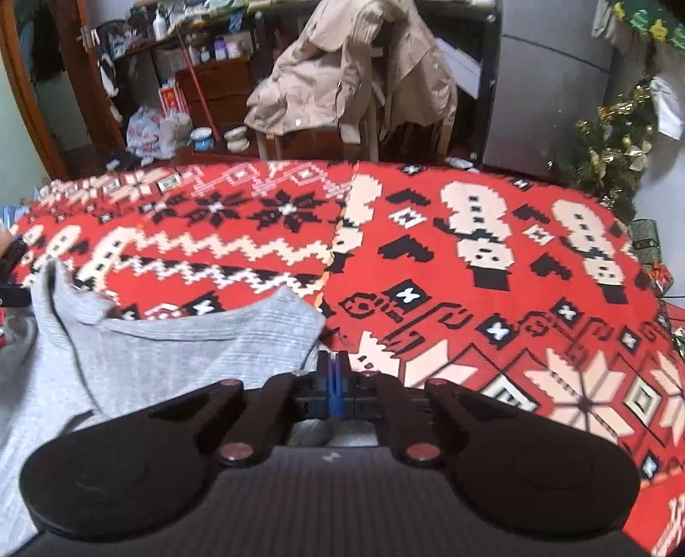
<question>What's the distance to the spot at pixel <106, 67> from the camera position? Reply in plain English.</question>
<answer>I'd estimate 1304 millimeters.</answer>
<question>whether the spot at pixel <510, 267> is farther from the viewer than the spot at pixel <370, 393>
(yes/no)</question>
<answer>yes</answer>
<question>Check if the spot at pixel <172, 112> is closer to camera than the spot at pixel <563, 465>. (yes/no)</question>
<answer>no</answer>
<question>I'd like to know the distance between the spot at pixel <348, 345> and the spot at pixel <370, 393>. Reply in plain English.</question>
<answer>It's about 106 millimeters.</answer>
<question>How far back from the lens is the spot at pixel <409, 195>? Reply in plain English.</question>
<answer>Somewhere near 303 millimeters.</answer>
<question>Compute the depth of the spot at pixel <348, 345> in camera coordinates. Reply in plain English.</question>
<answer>Approximately 200 millimeters.</answer>
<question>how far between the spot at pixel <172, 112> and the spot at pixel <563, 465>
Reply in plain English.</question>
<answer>2175 millimeters or so.</answer>
